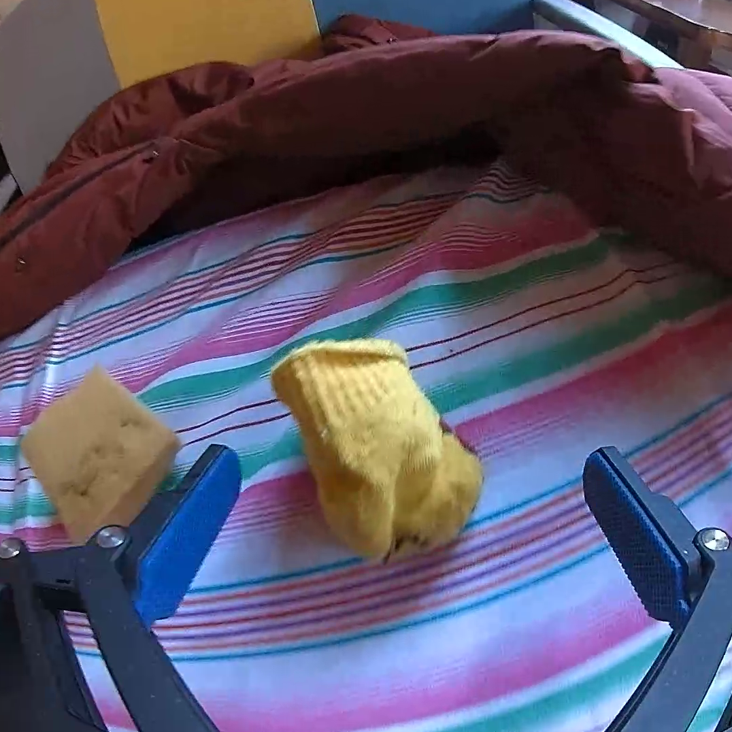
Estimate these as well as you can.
[INFO] width of the rolled yellow sock in scene: 4.2 centimetres
[INFO] less depth (the rolled yellow sock vs the yellow sponge block): the rolled yellow sock
[INFO] sensor-to-maroon jacket distance: 19.6 centimetres
